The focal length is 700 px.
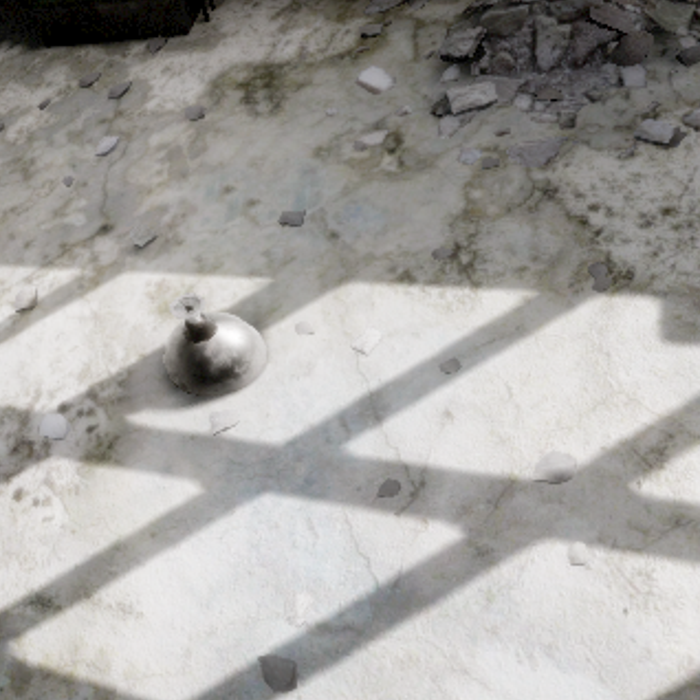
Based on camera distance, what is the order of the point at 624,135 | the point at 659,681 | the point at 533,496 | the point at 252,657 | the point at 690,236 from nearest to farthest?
the point at 659,681, the point at 252,657, the point at 533,496, the point at 690,236, the point at 624,135

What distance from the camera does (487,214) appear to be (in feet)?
14.0

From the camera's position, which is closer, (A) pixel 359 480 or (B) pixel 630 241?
(A) pixel 359 480

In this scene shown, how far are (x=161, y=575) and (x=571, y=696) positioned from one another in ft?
6.04

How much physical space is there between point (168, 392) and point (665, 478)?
8.13 ft

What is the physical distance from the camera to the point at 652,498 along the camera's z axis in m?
3.15

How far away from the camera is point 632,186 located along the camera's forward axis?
13.8 feet

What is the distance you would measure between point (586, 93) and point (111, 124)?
11.0 ft

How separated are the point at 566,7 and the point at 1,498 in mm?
4503

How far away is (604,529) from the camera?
10.1ft

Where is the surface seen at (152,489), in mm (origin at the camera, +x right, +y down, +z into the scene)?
(-1036, 740, 3510)

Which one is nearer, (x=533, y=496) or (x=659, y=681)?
(x=659, y=681)

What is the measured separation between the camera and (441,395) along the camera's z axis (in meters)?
3.60

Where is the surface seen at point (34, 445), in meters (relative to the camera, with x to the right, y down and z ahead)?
(-1.81, 0.56, 3.79)

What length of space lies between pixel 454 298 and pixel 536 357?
0.56m

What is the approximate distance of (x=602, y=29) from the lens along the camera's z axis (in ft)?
15.7

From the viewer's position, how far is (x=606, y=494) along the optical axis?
10.4ft

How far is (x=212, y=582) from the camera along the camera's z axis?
3.17m

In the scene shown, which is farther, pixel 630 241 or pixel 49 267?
pixel 49 267

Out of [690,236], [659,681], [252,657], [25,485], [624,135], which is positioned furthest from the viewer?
[624,135]

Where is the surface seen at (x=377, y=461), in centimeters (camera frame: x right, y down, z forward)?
(12, 56, 343)

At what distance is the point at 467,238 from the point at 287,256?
104 centimetres

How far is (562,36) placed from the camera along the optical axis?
15.8ft
